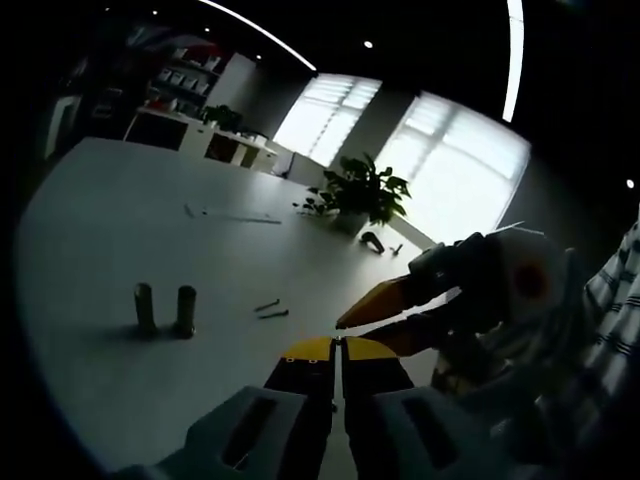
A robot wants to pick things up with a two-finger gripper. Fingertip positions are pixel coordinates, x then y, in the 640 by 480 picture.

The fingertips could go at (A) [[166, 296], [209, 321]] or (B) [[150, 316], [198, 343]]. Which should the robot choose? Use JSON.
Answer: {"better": "A", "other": "misses"}

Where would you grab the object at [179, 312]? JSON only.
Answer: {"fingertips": [[167, 308], [203, 315]]}

